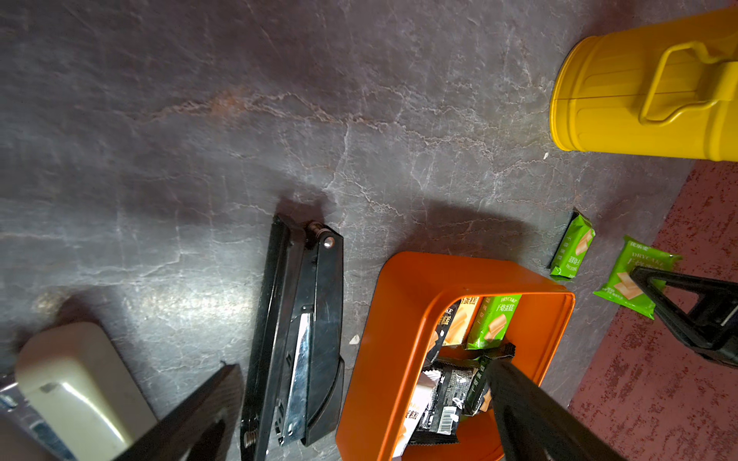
**Question:** Camera-to-surface at 334,131 range, in mm? A rough figure will do. Tell me briefly.
**Answer:** The surface at 334,131 sits 149mm from the camera.

**Question:** Work out how far the surface at 671,168 is from the camera's viewpoint. Give it in mm. A rough figure will do. Use a full sentence.
**Answer:** The photo places the surface at 671,168 at a depth of 424mm.

**Question:** Tell me the distance from the viewpoint to the surface at 249,75. Give it in mm. A rough figure will do. Use a full sentence.
**Answer:** The surface at 249,75 has a depth from the camera of 123mm.

